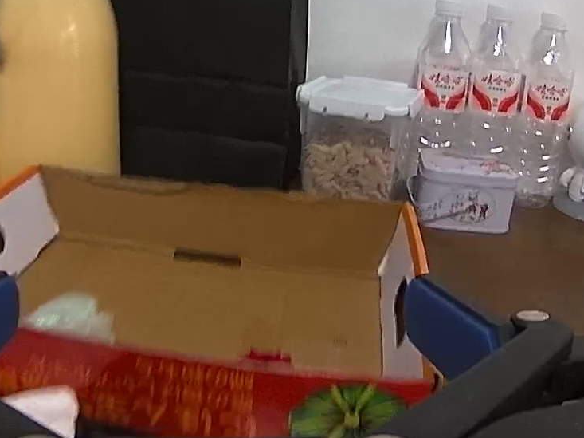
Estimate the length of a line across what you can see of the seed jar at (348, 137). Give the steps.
Actual span ≈ 11.3 cm
Endpoints: (301, 134), (409, 141)
Span in pixels = √((409 − 301)² + (141 − 134)²) = 108 px
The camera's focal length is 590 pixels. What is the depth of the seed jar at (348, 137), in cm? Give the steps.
Depth = focal length × actual span ÷ span in pixels = 590 × 11.3 ÷ 108 = 61.7 cm
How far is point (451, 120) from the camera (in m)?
0.632
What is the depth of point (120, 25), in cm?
66.6
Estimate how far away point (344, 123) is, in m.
0.591
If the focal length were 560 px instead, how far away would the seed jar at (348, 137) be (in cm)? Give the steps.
Depth = focal length × actual span ÷ span in pixels = 560 × 11.3 ÷ 108 = 58.6 cm
